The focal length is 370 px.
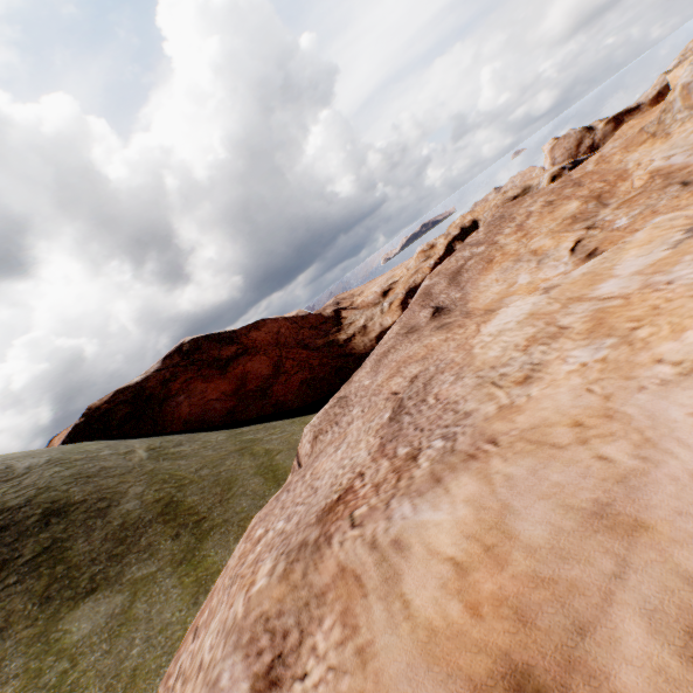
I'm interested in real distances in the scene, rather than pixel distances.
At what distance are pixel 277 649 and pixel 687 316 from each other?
7.54 metres

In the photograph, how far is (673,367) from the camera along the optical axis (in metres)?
5.19

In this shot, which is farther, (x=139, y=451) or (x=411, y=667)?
(x=139, y=451)

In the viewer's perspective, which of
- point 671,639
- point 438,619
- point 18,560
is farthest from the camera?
point 18,560

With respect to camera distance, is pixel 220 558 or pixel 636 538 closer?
pixel 636 538

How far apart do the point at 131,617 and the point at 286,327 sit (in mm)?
23771

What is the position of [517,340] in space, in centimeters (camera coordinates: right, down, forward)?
(393, -12, 860)

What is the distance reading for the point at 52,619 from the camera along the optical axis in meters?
9.02

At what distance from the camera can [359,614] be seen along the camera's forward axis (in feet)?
14.1

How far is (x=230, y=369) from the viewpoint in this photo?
2678 cm

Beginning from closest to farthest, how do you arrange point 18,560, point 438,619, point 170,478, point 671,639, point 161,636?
point 671,639 < point 438,619 < point 161,636 < point 18,560 < point 170,478

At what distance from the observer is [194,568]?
9.49m

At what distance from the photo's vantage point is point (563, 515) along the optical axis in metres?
4.24

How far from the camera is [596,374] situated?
606cm

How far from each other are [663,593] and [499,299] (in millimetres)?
12702

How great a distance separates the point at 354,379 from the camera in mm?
15085

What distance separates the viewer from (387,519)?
5512 mm

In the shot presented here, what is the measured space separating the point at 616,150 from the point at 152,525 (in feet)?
100

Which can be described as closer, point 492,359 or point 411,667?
point 411,667

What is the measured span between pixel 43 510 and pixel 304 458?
9.39 metres

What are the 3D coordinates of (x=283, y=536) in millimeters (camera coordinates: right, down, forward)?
(-1093, 3307, 6417)

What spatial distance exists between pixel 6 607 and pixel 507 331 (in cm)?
1458

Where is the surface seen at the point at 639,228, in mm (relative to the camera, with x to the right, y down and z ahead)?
(10331, -4135, 13205)
